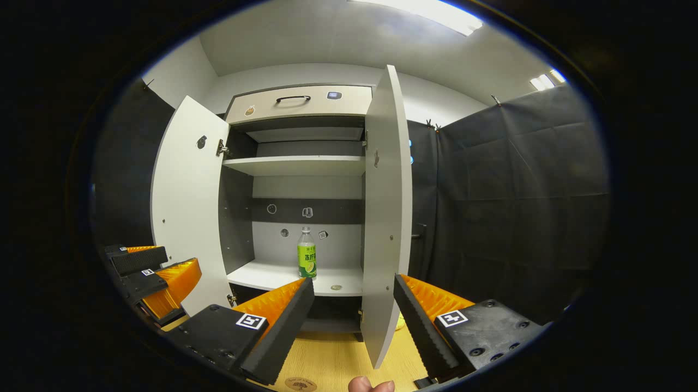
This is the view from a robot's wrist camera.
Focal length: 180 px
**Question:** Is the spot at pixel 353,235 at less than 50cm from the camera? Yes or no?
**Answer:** no

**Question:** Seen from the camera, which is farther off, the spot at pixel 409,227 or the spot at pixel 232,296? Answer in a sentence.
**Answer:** As for the spot at pixel 409,227 and the spot at pixel 232,296, the farther away is the spot at pixel 232,296.

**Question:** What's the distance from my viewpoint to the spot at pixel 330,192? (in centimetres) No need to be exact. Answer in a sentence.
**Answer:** Along the camera's viewing axis, the spot at pixel 330,192 is 80cm out.

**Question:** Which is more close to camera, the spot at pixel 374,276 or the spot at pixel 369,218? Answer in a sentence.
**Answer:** Looking at the spot at pixel 374,276 and the spot at pixel 369,218, what sits nearer the lens is the spot at pixel 374,276.

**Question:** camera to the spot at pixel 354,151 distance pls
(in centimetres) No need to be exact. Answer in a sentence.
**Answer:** From the look of it, the spot at pixel 354,151 is 80cm from the camera.

